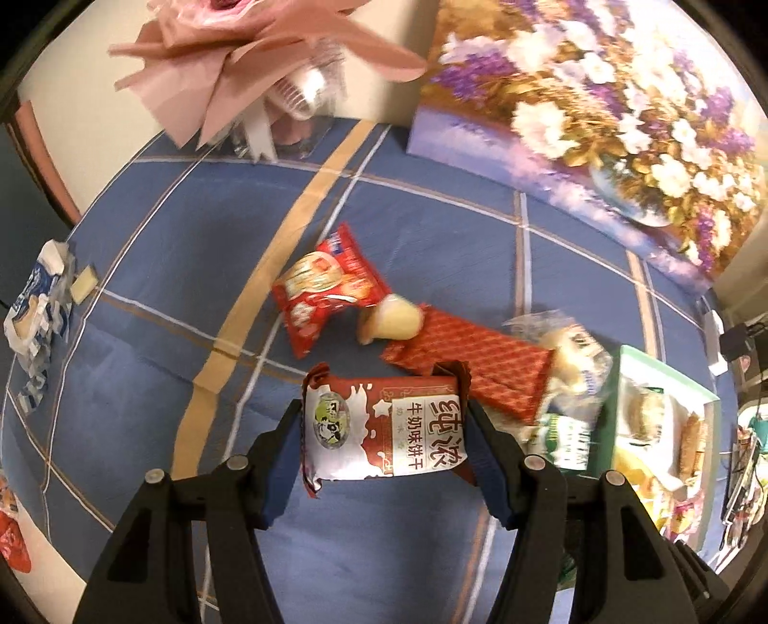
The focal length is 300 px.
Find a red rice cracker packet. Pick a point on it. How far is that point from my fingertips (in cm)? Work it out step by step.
Where the fingertips would meet: at (382, 406), depth ≈ 13.1 cm
Red rice cracker packet: at (331, 278), depth ≈ 19.4 cm
Forward = object depth - fingertip depth = 19.4 - 13.1 = 6.3 cm
Right of the fingertips ≈ -3.4 cm
Down from the fingertips ≈ -6.9 cm
Total distance = √(forward² + right² + down²) = √(6.3² + (-3.4)² + (-6.9)²) = 9.9 cm
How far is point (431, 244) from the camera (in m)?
0.27
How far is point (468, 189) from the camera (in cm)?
31.5
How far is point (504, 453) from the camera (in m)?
0.08
